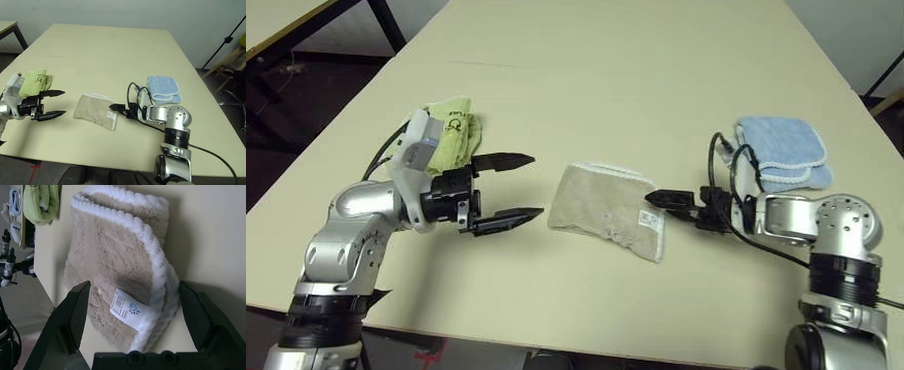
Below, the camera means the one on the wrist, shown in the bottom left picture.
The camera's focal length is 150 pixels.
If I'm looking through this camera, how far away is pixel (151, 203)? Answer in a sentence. It's about 12.1 centimetres away.
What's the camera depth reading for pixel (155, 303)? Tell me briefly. Somewhere near 12.0 centimetres.
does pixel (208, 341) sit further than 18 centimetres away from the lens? no
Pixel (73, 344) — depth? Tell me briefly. Looks like 8.8 centimetres.
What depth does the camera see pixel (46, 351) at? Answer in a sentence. I'd say 6.4 centimetres.
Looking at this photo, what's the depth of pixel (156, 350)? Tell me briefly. 15.4 centimetres or so.
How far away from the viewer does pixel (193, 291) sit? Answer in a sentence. It's about 9.7 centimetres away.
